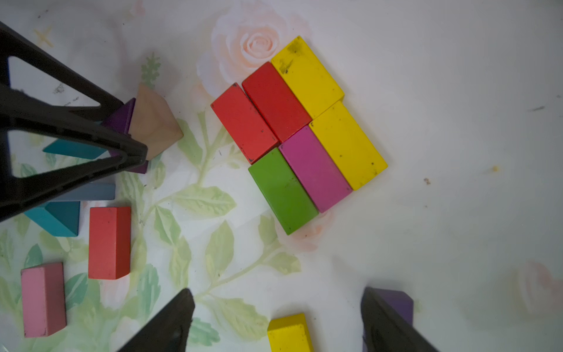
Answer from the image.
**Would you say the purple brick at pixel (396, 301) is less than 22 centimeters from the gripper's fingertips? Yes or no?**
yes

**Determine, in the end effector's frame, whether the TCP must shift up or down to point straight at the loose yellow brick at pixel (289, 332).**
It's down in the gripper's frame.

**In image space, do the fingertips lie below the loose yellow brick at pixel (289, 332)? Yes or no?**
No.

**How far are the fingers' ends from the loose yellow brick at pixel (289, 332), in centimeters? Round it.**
roughly 8 centimeters

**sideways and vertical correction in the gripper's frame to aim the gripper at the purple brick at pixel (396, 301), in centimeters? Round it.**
Move 9 centimeters right and 4 centimeters down.

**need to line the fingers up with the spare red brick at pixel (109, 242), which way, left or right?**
Confirmed: left.

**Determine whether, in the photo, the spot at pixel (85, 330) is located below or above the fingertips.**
In the photo, the spot at pixel (85, 330) is below the fingertips.

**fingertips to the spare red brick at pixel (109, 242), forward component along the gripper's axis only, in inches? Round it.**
That'd be 3 inches.

